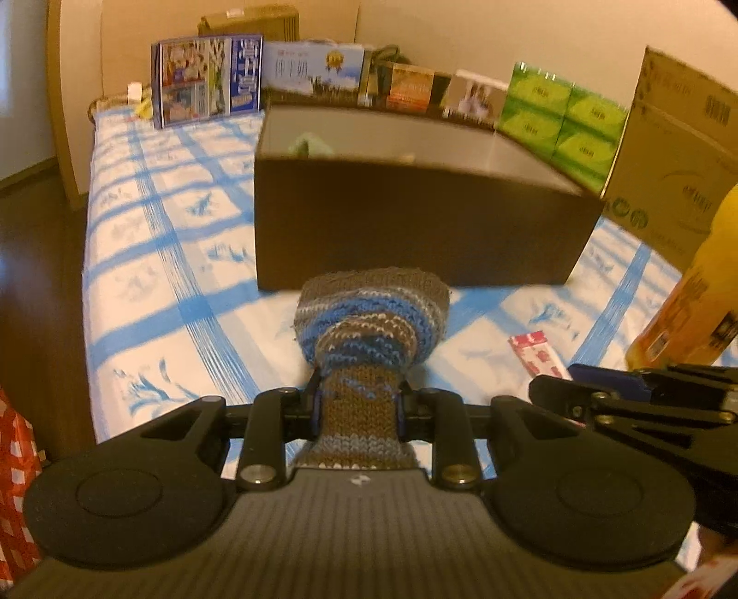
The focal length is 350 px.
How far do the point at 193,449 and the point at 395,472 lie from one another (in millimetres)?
43

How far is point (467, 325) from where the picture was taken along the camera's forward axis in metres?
0.283

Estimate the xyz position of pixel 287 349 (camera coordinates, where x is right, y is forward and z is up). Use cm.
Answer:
(-5.1, 23.9, -4.1)

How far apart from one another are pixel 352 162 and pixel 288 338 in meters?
0.132

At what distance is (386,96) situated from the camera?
75.9 centimetres

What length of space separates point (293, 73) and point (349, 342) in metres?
0.877

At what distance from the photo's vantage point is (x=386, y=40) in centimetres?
142.8

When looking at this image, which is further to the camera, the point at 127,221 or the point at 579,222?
the point at 127,221

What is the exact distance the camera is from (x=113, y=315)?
232 millimetres

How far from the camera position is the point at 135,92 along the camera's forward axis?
0.958m

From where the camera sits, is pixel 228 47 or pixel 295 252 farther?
pixel 228 47

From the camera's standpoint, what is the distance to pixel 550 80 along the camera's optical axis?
0.523 m

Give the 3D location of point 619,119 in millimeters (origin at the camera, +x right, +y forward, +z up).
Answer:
(524, 480, 350)

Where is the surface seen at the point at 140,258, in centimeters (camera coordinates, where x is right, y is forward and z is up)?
(-21.8, 29.0, 3.3)

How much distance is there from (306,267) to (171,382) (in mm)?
136

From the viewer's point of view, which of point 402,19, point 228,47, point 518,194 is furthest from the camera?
point 402,19

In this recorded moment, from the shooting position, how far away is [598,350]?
0.909 ft

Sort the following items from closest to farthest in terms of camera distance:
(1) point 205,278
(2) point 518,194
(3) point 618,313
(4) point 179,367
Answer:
1. (4) point 179,367
2. (2) point 518,194
3. (1) point 205,278
4. (3) point 618,313

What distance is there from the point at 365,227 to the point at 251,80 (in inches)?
29.16

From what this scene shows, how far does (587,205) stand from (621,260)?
10.26 inches

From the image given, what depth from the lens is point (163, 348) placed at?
21.9cm

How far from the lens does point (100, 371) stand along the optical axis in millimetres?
193

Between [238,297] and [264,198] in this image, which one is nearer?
[264,198]
